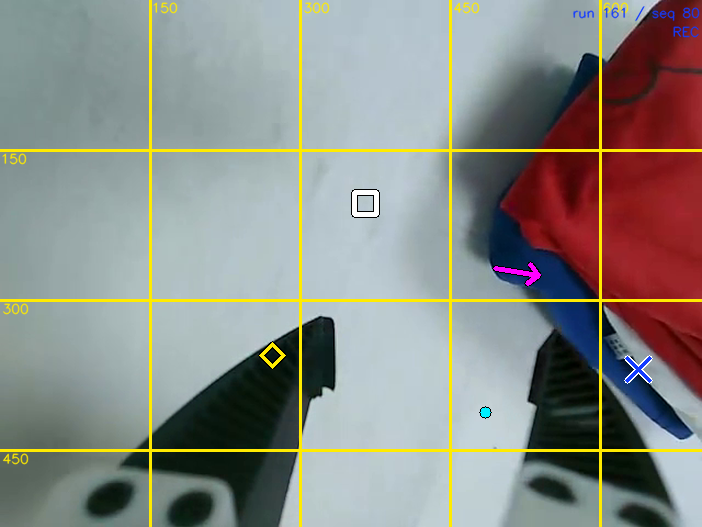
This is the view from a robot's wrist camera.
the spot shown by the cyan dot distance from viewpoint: 258 millimetres
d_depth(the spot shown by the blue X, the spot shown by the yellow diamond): 133 millimetres
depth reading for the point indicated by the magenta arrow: 230 millimetres
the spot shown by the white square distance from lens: 248 millimetres
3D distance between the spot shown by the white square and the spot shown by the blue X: 159 millimetres
